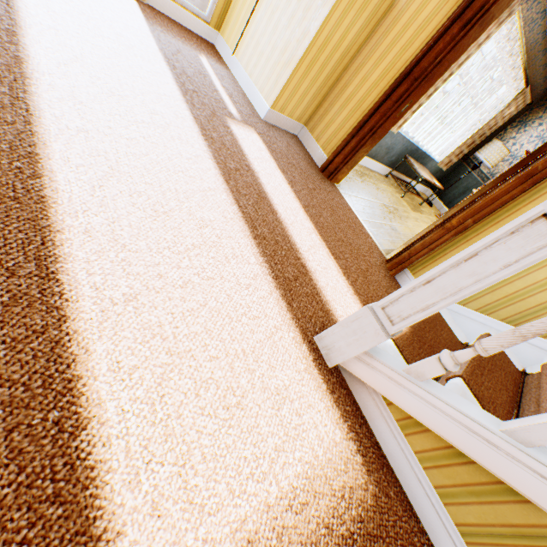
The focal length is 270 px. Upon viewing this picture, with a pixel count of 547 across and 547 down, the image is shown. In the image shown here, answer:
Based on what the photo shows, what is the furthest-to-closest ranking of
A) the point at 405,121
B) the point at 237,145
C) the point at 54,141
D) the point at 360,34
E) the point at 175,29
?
the point at 405,121 → the point at 175,29 → the point at 360,34 → the point at 237,145 → the point at 54,141

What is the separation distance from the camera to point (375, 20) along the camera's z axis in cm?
295

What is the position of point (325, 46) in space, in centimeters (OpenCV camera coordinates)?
(56, -244, 295)

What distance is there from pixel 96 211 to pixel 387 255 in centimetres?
288

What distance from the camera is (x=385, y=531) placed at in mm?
1259

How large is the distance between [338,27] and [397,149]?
3.02 metres

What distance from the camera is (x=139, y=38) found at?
2650 mm

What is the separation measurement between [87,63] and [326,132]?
2581 mm

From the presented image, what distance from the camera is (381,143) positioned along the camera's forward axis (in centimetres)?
492

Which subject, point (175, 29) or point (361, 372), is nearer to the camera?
point (361, 372)

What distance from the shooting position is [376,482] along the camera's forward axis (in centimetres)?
138

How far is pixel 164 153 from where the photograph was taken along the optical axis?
6.14 ft

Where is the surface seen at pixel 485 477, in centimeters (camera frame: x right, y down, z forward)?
(93, 90, 121)

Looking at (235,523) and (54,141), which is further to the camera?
(54,141)

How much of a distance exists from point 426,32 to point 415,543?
3.99 meters

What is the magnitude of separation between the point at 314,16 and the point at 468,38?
147 cm

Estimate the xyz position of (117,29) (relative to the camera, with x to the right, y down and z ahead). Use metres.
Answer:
(-1.41, -2.21, 2.49)

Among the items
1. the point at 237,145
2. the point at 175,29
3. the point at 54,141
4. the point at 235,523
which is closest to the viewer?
the point at 235,523

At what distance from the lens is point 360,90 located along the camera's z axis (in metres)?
3.18

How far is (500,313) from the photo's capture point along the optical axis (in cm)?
242

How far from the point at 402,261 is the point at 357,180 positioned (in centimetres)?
199

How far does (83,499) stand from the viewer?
773 mm

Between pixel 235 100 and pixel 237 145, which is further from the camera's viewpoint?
pixel 235 100
